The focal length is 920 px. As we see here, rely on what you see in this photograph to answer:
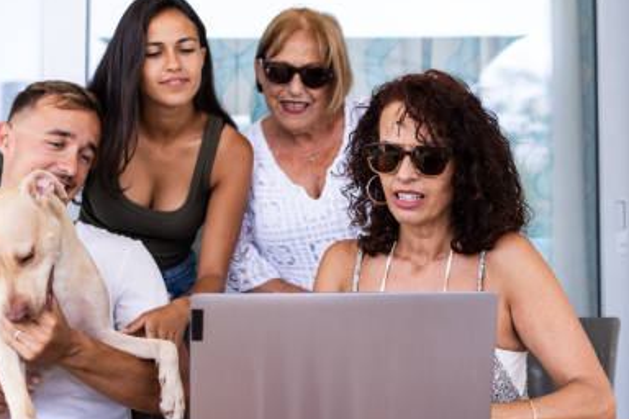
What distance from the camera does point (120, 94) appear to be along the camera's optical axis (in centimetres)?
242

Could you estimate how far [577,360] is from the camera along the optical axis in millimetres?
1767

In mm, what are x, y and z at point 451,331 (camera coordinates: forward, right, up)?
(1308, 195, -174)

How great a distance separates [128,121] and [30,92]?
0.27m

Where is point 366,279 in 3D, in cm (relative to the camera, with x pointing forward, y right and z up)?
(212, 12, -16)

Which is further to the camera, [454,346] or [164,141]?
[164,141]

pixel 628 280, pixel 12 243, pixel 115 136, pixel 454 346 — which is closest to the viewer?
pixel 454 346

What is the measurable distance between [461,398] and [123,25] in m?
1.52

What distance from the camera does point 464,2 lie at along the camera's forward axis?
3.01 metres

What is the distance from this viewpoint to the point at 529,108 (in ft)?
9.93

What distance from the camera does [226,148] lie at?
8.28ft

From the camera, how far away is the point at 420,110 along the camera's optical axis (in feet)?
6.50

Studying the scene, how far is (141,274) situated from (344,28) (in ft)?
3.78

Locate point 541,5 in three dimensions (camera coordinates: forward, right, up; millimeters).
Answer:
(3027, 764, 687)

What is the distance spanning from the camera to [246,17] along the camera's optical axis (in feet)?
9.69

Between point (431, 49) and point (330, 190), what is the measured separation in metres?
0.70

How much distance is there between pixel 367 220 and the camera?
7.21 feet

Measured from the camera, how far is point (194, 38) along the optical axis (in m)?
2.44

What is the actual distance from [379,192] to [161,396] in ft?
2.20

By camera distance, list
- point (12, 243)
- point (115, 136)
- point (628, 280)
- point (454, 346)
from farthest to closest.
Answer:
point (628, 280) > point (115, 136) > point (12, 243) > point (454, 346)

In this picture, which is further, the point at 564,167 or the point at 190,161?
the point at 564,167

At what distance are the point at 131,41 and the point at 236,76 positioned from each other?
58 cm

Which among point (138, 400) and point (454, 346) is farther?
point (138, 400)
